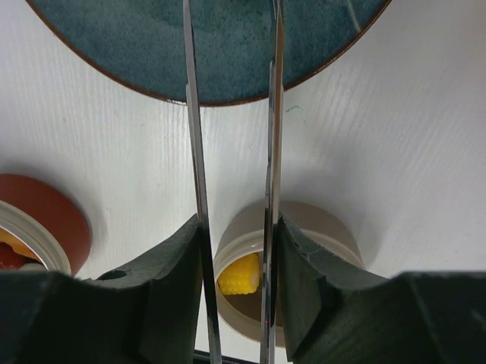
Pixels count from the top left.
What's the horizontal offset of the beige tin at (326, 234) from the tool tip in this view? right 5.8 cm
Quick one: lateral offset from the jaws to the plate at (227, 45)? left 0.7 cm
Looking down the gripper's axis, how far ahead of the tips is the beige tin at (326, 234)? about 1.7 cm
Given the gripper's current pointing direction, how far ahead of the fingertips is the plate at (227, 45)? about 8.3 cm
